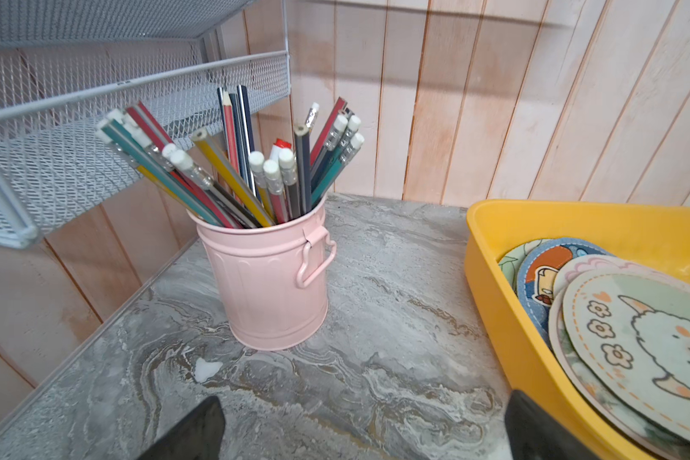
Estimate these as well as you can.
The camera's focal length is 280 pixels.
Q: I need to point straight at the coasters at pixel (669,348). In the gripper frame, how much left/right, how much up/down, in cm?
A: Move 23.8 cm right and 8.3 cm down.
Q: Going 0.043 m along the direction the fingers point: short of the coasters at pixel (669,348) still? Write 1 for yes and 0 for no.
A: 1
